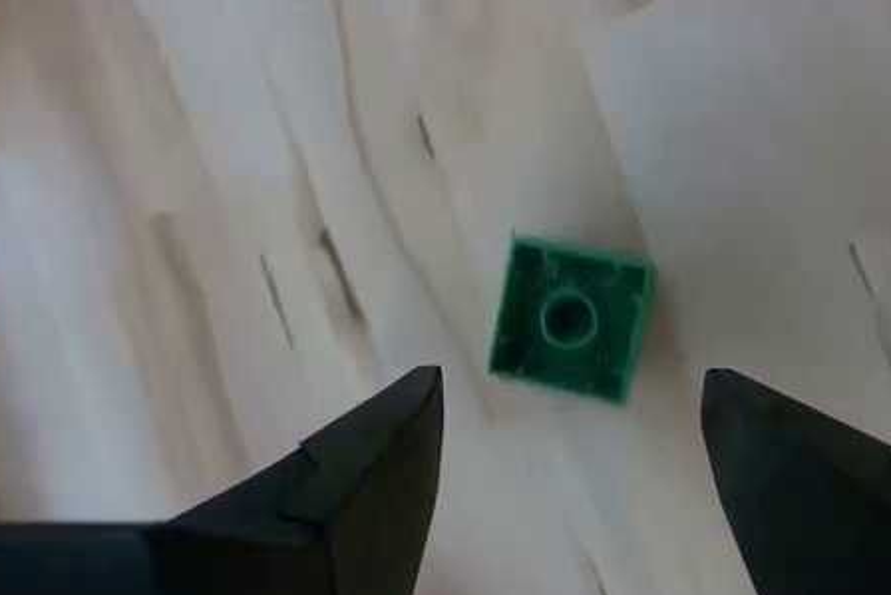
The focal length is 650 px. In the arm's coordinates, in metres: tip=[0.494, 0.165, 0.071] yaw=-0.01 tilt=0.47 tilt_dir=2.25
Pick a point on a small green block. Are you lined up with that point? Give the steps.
Small green block: pixel (571, 319)
Spot straight below the gripper: (615, 372)
Error right in the image ≈ -0.010 m
Error up in the image ≈ 0.012 m
Image right, in the arm's axes = (cos(yaw), sin(yaw)) = (cos(-0.01), sin(-0.01)) = (1.000, -0.010)
Image up, in the arm's axes = (-sin(yaw), cos(yaw)) = (0.010, 1.000)
Move = error right · image right + error up · image up = -0.010 · (1.000, -0.010) + 0.012 · (0.010, 1.000) = (-0.010, 0.012) m
New position = tip + move = (0.494, 0.165) + (-0.010, 0.012) = (0.484, 0.177) m
Length of the move = √((-0.010)² + 0.012²) = 0.016 m
Lined up (within 0.02 m)? 0.016 < 0.02, so yes
